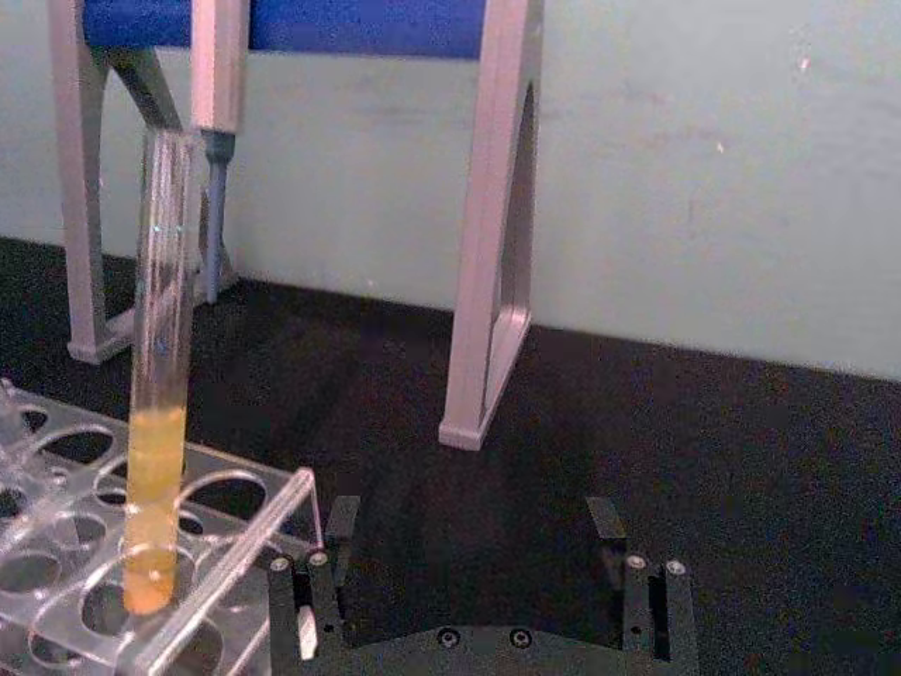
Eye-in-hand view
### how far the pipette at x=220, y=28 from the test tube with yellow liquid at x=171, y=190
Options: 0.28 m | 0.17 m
0.17 m

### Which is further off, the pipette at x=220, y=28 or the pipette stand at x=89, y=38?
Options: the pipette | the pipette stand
the pipette stand

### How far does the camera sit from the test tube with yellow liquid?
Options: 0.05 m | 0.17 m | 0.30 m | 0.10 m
0.17 m

